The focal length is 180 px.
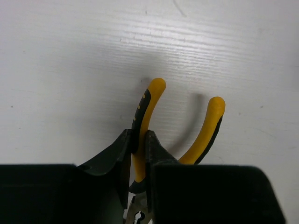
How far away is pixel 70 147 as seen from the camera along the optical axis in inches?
7.03

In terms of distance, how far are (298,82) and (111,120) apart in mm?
167

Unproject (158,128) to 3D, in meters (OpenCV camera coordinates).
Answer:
(0.011, 0.014, 0.171)

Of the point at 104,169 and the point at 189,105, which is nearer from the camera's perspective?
the point at 104,169

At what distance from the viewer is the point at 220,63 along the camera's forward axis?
153mm

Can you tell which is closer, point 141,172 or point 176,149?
point 141,172

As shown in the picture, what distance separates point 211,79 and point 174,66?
0.035 m

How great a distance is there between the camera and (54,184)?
1.28 inches

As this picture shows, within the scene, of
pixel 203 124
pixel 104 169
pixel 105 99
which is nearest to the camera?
pixel 104 169

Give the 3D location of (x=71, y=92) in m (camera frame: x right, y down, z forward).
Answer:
(-0.067, -0.019, 0.163)

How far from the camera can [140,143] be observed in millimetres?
143

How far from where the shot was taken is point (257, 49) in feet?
0.491

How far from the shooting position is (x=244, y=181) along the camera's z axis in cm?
3.2

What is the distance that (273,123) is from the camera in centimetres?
16.7

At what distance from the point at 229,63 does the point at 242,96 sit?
32mm

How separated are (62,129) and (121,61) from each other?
85 millimetres

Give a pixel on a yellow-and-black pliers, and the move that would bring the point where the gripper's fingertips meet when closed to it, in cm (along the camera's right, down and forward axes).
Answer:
[208,126], offset (5.3, -0.7, -1.0)

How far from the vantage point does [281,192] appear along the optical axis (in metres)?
0.187
